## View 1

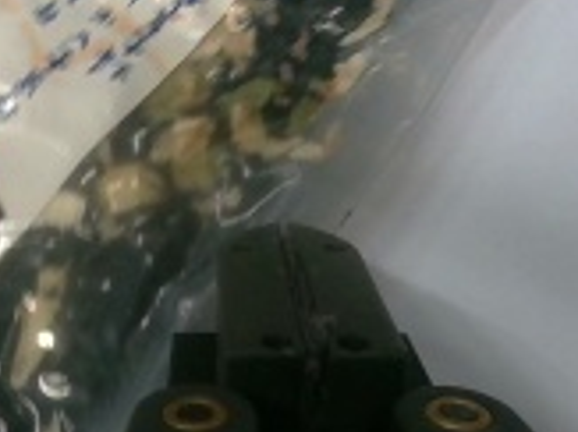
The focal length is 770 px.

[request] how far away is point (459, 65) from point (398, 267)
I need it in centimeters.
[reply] The straight-line distance between point (398, 267) and point (459, 65) is 3.6 centimeters.
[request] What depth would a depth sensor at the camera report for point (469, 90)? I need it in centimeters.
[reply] Measured from the camera, point (469, 90) is 13.7 centimeters away.
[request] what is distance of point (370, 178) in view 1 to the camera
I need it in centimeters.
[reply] By my estimate, point (370, 178) in view 1 is 11.9 centimeters from the camera.
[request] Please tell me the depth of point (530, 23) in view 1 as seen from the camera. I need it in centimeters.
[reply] The camera depth at point (530, 23) in view 1 is 14.6 centimeters.
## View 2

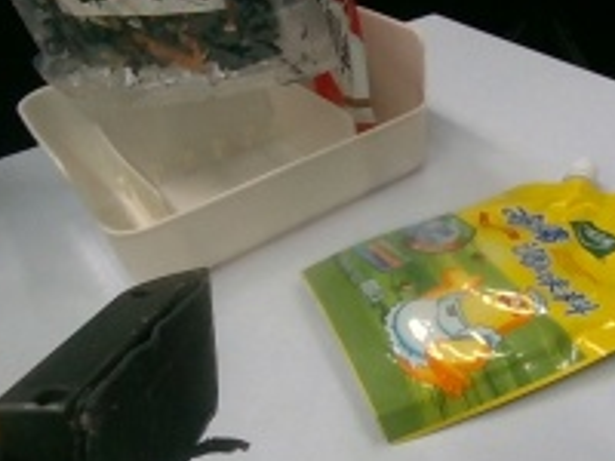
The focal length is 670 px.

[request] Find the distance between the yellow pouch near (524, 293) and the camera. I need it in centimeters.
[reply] The yellow pouch near (524, 293) lies at roughly 31.8 centimeters from the camera.
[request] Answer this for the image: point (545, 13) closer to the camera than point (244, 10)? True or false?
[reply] False
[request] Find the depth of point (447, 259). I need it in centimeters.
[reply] The estimated depth of point (447, 259) from the camera is 34.9 centimeters.
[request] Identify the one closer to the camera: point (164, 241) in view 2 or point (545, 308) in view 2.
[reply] Between point (164, 241) in view 2 and point (545, 308) in view 2, the one that comes first in depth is point (545, 308) in view 2.
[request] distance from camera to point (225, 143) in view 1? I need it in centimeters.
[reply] The distance between the lens and point (225, 143) in view 1 is 11.0 centimeters.
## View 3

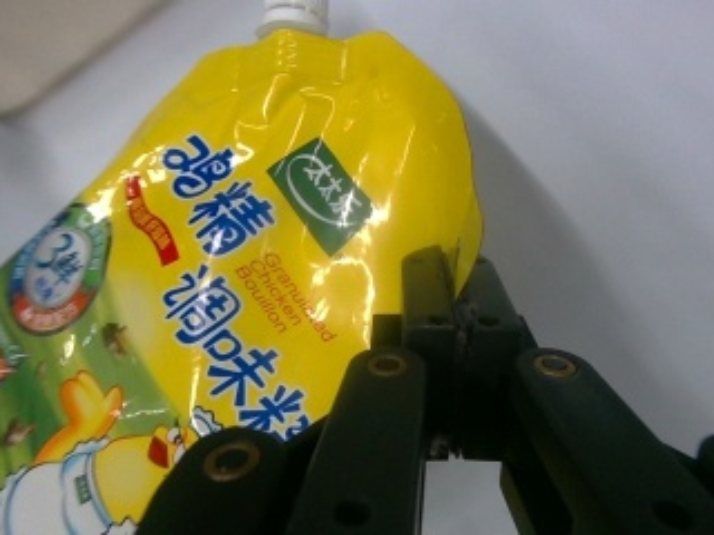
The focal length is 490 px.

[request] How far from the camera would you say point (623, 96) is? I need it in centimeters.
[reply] The distance between the lens and point (623, 96) is 15.7 centimeters.
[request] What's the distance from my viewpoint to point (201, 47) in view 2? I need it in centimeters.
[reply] Measured from the camera, point (201, 47) in view 2 is 36.5 centimeters away.
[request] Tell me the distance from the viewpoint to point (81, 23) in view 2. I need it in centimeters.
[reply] Relative to the camera, point (81, 23) in view 2 sits at a depth of 38.5 centimeters.
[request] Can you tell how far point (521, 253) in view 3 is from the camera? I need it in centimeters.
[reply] Point (521, 253) in view 3 appears at a camera distance of 15.3 centimeters.
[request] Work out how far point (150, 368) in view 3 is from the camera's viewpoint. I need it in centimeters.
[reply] The depth of point (150, 368) in view 3 is 14.1 centimeters.
